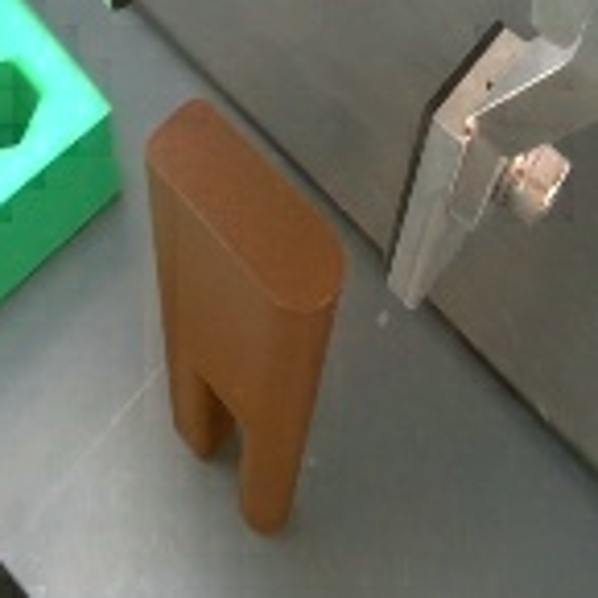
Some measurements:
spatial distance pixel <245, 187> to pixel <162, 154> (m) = 0.025
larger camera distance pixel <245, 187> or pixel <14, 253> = pixel <14, 253>
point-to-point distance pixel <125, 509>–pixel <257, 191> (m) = 0.160
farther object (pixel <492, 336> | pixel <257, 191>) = pixel <492, 336>
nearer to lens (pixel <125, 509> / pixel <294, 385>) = pixel <294, 385>
